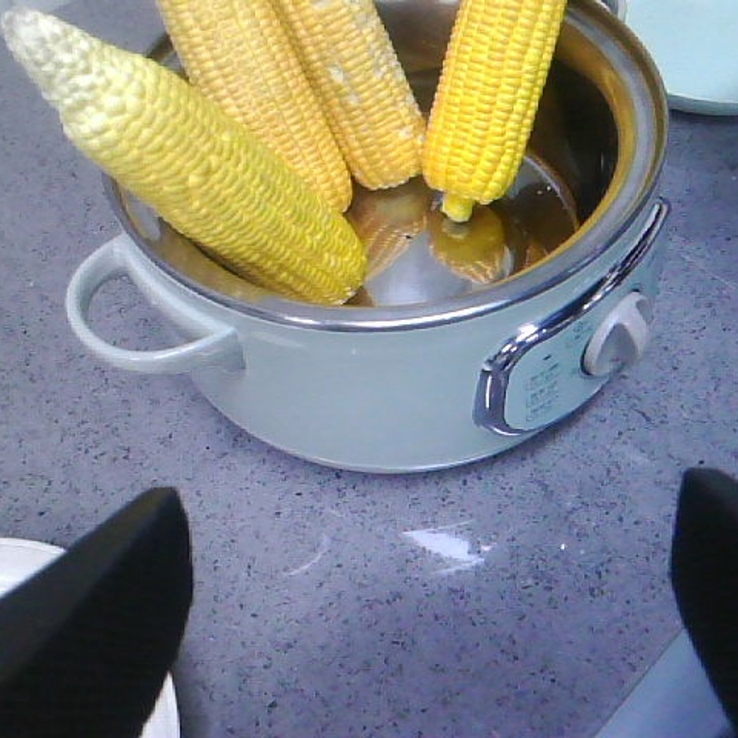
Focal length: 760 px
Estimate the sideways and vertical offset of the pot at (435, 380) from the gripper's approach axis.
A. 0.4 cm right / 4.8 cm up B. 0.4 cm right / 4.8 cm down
B. 0.4 cm right / 4.8 cm down

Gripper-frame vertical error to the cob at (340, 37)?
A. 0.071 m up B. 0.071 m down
A. 0.071 m up

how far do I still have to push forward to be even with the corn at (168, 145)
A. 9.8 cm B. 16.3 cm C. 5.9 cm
B. 16.3 cm

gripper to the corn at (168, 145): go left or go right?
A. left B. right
A. left

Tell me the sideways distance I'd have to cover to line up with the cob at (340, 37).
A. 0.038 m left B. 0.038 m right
A. 0.038 m left

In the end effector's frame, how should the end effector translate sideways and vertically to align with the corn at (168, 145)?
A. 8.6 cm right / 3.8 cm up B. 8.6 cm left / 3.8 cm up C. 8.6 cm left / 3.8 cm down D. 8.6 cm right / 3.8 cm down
B. 8.6 cm left / 3.8 cm up

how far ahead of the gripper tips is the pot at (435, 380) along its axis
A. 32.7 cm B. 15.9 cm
B. 15.9 cm

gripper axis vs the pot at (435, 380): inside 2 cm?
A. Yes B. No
B. No

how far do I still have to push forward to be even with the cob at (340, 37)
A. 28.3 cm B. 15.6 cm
A. 28.3 cm

